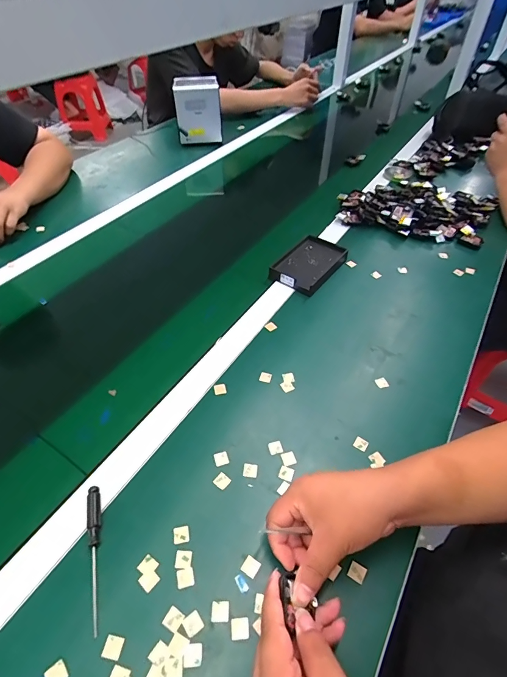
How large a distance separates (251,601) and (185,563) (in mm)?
74

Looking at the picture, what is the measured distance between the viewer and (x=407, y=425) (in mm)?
487

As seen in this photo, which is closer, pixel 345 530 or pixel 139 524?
pixel 345 530

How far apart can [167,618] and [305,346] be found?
36.8 centimetres

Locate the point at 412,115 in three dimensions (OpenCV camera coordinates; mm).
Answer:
(605, -849, 1422)

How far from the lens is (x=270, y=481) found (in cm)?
43.2

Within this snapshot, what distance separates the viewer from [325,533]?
332 millimetres

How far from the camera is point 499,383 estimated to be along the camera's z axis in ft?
4.681

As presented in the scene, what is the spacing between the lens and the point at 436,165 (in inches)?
39.91

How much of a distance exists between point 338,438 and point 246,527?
0.507ft

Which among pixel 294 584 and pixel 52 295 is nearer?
pixel 294 584

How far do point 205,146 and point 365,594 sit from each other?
3.776 feet

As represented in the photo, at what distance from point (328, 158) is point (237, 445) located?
1648 mm

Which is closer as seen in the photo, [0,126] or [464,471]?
[464,471]

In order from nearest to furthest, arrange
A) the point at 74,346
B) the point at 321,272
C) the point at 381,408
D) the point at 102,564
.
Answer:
the point at 102,564, the point at 381,408, the point at 321,272, the point at 74,346

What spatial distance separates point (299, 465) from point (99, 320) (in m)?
1.006

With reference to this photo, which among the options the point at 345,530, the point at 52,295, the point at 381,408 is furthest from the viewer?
the point at 52,295

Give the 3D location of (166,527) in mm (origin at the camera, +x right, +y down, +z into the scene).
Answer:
(-93, 201, 396)

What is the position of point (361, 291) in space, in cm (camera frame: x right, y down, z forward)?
(19.0, -8.3, 65.8)

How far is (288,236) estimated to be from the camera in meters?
0.890

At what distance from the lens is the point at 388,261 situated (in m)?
0.713

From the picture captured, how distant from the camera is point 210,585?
363 millimetres

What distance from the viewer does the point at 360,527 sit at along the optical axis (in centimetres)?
32.8
